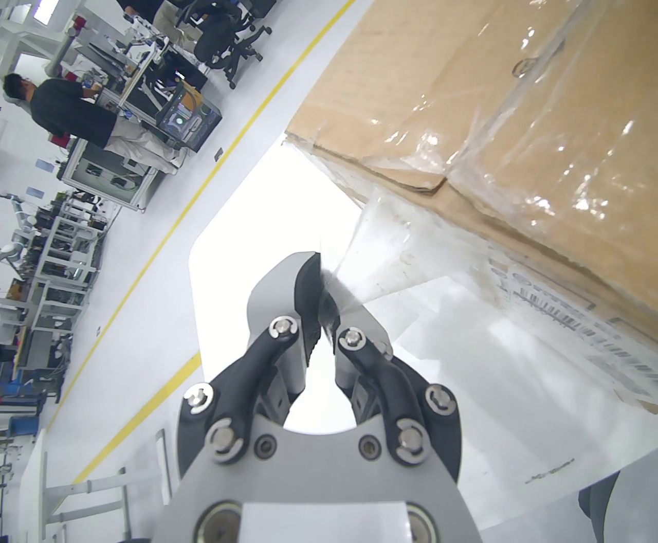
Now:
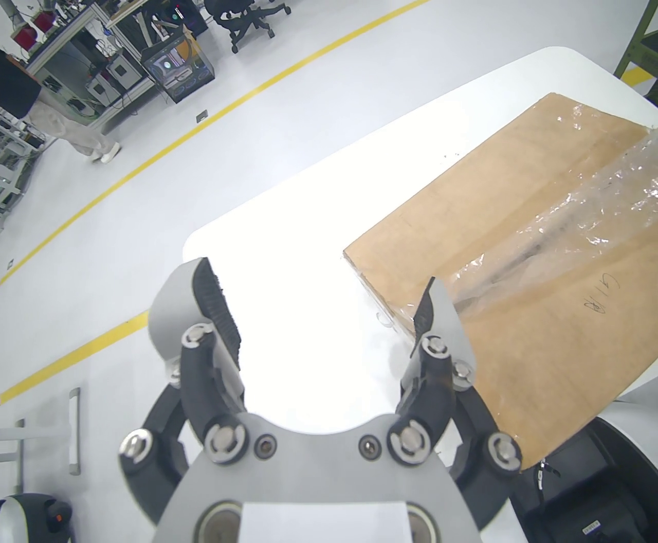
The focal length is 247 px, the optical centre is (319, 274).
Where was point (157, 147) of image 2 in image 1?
[189, 195]
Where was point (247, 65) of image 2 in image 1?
[244, 94]
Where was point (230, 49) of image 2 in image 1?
[229, 87]
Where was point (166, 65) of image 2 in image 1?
[179, 121]
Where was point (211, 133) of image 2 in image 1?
[229, 166]
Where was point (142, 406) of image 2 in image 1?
hidden
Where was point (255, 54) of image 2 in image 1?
[249, 82]
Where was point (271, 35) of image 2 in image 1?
[260, 58]
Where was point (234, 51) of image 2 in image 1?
[232, 87]
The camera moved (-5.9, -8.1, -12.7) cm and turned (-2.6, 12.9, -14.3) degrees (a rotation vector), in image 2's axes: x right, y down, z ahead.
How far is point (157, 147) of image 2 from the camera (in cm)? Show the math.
Match in image 1: (189, 195)
Lens distortion: too large to triangulate
Depth ~ 209.3 cm
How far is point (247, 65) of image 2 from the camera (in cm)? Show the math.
Match in image 1: (244, 94)
Lens distortion: too large to triangulate
Depth ~ 211.2 cm
